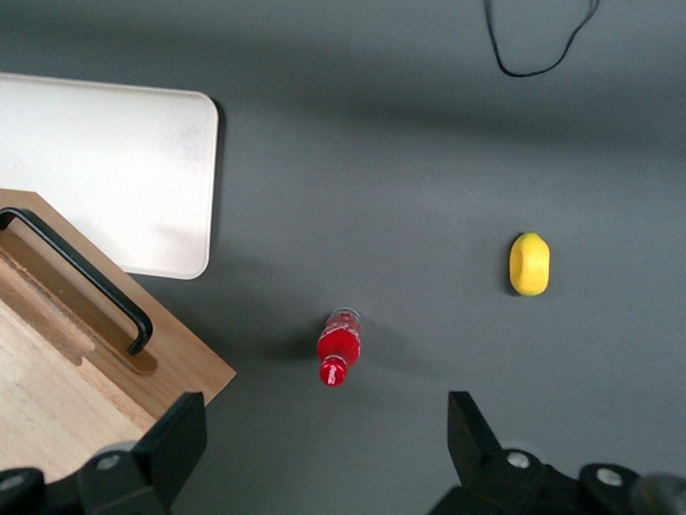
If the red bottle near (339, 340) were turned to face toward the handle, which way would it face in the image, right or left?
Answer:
left
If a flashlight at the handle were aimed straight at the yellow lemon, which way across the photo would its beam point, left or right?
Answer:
right
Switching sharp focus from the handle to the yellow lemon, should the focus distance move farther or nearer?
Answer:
farther
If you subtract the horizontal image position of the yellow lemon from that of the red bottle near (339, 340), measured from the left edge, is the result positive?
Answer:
no
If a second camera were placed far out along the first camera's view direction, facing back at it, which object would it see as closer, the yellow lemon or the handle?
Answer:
the yellow lemon
